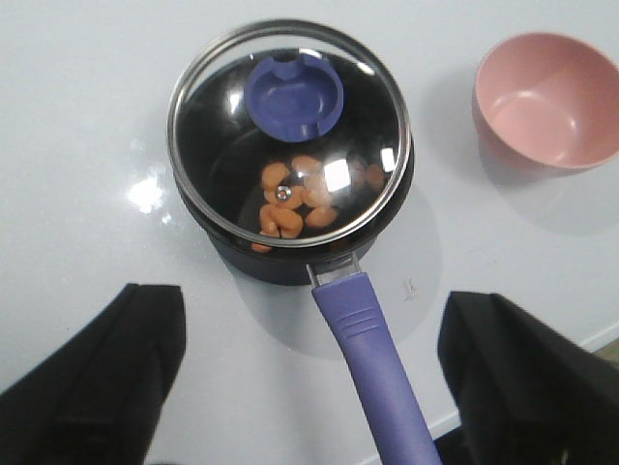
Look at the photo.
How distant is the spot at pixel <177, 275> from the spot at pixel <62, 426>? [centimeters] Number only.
32.8
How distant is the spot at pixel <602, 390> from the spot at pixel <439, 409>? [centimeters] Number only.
31.5
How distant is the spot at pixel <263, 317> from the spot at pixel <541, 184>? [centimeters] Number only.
27.5
